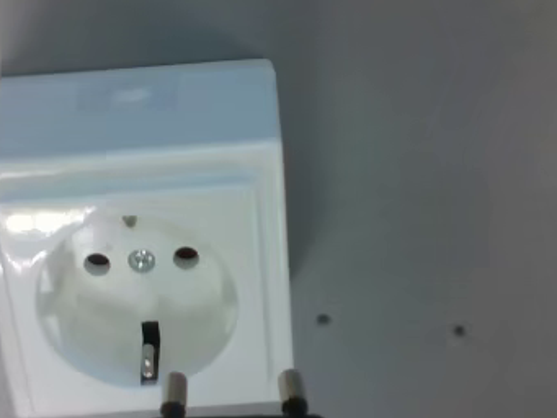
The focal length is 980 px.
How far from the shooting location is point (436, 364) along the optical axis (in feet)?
0.875

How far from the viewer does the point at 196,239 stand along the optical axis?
0.202m

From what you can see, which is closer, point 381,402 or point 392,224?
point 392,224

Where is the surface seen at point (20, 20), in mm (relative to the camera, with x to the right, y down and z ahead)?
(-58, -42, 216)

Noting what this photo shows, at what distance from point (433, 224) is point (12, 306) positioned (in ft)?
0.356

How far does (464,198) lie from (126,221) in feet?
0.305

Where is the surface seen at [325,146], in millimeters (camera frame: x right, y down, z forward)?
(11, -15, 235)

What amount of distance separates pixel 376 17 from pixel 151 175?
0.069m

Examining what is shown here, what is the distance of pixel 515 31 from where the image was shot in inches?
8.87

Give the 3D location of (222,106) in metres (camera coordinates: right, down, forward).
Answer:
(-0.012, -0.021, 0.201)

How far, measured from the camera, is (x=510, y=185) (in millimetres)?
243

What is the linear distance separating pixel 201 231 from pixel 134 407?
0.046 meters

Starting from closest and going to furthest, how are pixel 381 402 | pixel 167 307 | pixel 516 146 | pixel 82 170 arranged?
pixel 82 170 → pixel 167 307 → pixel 516 146 → pixel 381 402

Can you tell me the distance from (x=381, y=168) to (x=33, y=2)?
0.296 feet

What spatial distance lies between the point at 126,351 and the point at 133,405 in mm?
12

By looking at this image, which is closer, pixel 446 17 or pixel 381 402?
pixel 446 17

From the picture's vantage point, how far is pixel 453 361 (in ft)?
0.875

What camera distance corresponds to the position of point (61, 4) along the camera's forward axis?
215 mm

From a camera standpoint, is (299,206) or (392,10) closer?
(392,10)

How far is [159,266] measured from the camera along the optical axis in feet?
0.686

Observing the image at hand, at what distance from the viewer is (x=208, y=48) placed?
22.2 centimetres

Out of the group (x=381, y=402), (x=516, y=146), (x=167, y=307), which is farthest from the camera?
(x=381, y=402)

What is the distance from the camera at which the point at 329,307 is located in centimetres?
25.6
